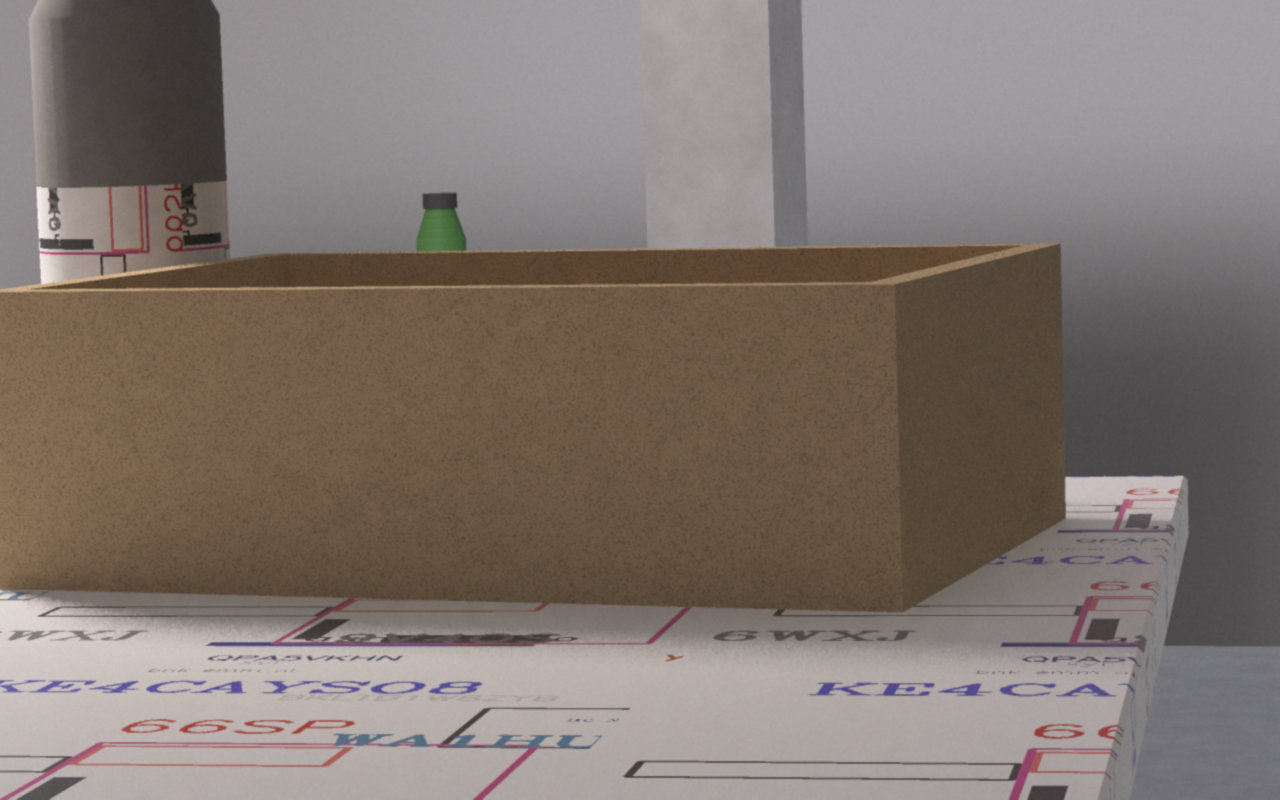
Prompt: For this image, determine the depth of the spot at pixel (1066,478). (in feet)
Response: About 5.3 ft

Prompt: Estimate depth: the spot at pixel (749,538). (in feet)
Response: About 4.1 ft

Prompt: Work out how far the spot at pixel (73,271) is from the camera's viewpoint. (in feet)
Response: About 5.1 ft

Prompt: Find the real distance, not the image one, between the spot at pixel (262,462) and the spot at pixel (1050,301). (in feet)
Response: About 1.2 ft

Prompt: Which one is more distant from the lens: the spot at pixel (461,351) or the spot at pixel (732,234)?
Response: The spot at pixel (732,234)

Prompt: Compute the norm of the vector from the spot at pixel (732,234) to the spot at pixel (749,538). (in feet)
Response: About 6.7 ft

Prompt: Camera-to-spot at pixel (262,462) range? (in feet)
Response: About 4.3 ft

